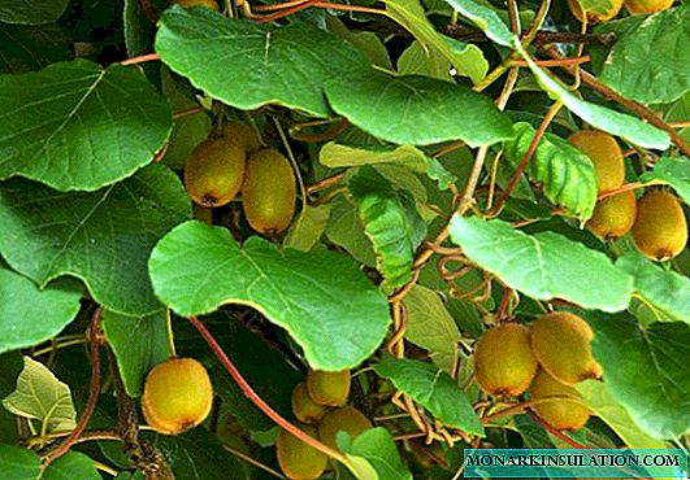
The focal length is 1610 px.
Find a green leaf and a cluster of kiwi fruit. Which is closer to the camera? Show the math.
Green leaf: pixel (274, 289), depth ~ 101.9 cm
Cluster of kiwi fruit: pixel (624, 206), depth ~ 118.3 cm
Depths: 101.9 < 118.3
Answer: green leaf
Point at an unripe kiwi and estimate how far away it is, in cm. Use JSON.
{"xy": [269, 192], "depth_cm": 116.0}
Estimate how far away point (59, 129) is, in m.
1.069
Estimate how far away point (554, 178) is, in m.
1.079
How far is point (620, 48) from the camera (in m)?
1.142
